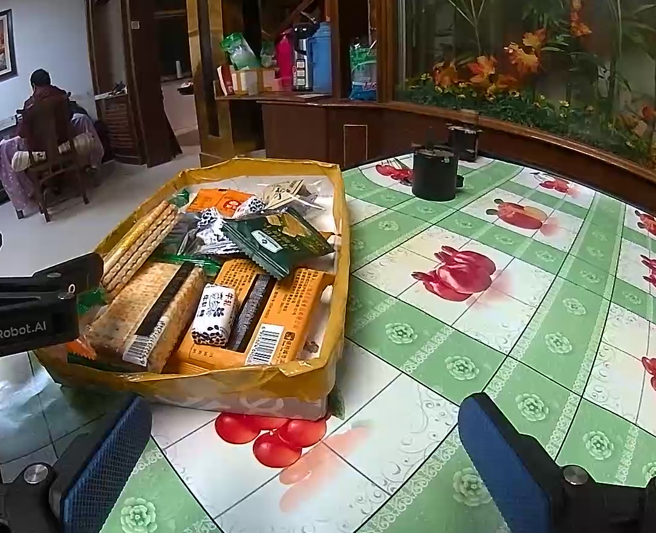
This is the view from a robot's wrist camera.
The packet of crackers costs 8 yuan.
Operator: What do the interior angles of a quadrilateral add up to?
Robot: The interior angles of a quadrilateral add up to 360 degrees.
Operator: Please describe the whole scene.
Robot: An open box with yellow edges, full of packaged snacks, sits on a table covered with a green and white fruit-patterned cloth. A black cup-like object stands further back, near a wood-framed display of plants and orange leaves. In the background on the left, a person sits on a wooden chair with their back to the camera.
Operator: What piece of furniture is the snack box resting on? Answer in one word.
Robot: table
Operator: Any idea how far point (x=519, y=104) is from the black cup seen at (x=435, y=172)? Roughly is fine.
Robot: 992 millimetres.
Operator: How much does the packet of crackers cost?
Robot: 8 yuan
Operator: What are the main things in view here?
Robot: box of snacks, black cup, patterned tablecloth, seated person, plants
